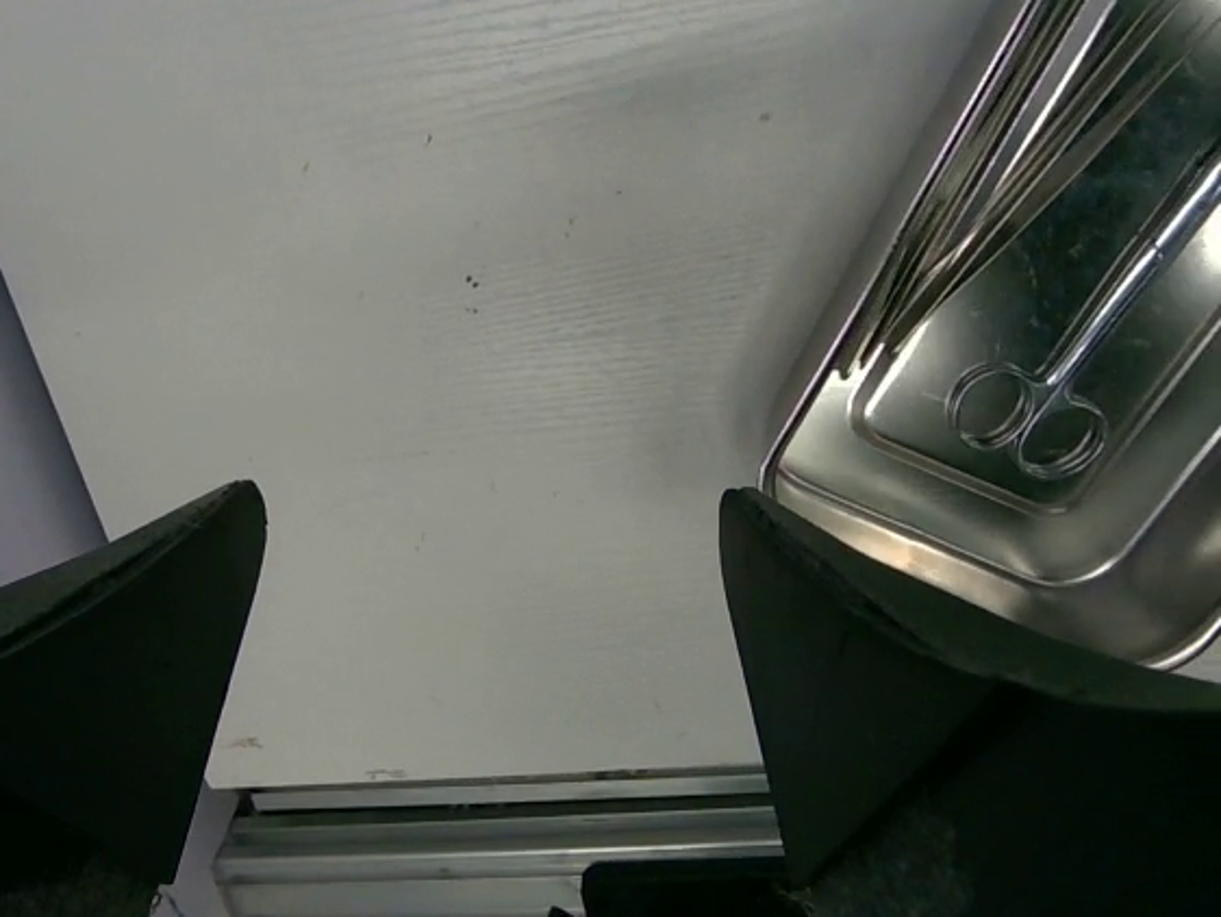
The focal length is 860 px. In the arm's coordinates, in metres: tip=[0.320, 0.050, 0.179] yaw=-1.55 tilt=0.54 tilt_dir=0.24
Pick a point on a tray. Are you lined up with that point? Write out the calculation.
Tray: pixel (852, 461)
Going straight down, the gripper lands at: (576, 290)
Error right in the image ≈ 0.103 m
Error up in the image ≈ -0.060 m
Image right, in the arm's axes = (cos(yaw), sin(yaw)) = (cos(-1.55), sin(-1.55)) = (0.021, -1.000)
Image up, in the arm's axes = (-sin(yaw), cos(yaw)) = (1.000, 0.021)
Move = error right × image right + error up × image up = 0.103 × (0.021, -1.000) + (-0.060) × (1.000, 0.021) = (-0.058, -0.104) m
New position = tip + move = (0.320, 0.050) + (-0.058, -0.104) = (0.262, -0.054) m
Length of the move = √((-0.058)² + (-0.104)²) = 0.119 m
Lined up (within 0.02 m)? 0.119 ≥ 0.02, so no
